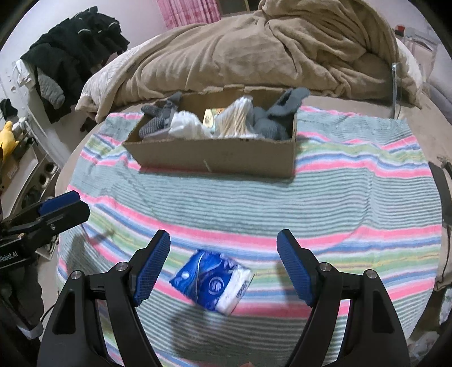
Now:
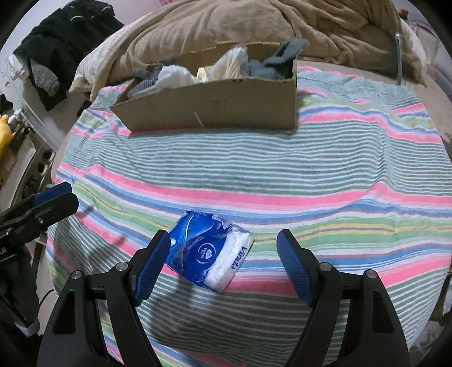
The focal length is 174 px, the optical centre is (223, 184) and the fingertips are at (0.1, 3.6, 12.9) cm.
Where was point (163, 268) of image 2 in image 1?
[179, 295]
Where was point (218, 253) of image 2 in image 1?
[226, 286]
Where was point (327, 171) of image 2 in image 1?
[317, 217]
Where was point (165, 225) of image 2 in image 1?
[178, 259]
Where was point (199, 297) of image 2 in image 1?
[211, 319]
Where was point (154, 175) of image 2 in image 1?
[166, 213]
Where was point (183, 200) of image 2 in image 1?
[193, 239]
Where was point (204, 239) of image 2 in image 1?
[213, 274]
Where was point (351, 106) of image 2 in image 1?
[344, 151]
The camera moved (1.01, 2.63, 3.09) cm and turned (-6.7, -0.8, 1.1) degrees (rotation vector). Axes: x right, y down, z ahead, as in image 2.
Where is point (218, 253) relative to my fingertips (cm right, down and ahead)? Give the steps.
Same point in image 1: (226, 286)
Lens distortion: significant, but it mostly cancels in the depth
Corrected for the turn = (226, 286) rotated by (6.7, 0.8, -1.1) degrees = (230, 260)
Shift in x = 230 - 218 = 12 px
Pixels from centre = 230 - 223 = 7 px
Depth = (focal length * move right - pixels from centre * move ahead) / shift = (174 * 1.01 - 7 * 3.09) / 12 = (175.74 - 21.63) / 12 = 154.11 / 12 = 12.8 cm
Right of the camera: about -0.4 cm
Down from the camera: about 5.3 cm
From the fingertips = (right, down, depth) - fingertips = (-0.4, 5.3, 12.8) - (0.1, 3.6, 12.9) = (-0.5, 1.7, -0.1) cm
Between the fingers? maybe
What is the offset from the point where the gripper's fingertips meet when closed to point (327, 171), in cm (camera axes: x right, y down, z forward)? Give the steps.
Same point in image 1: (317, 217)
Lens distortion: too large to triangulate
Depth by eye: about 14.2 cm
Right of the camera: about 9.7 cm
Down from the camera: about -1.3 cm
From the fingertips = (right, down, depth) - fingertips = (9.7, -1.3, 14.2) - (0.1, 3.6, 12.9) = (9.6, -4.9, 1.3) cm
Between the fingers? no
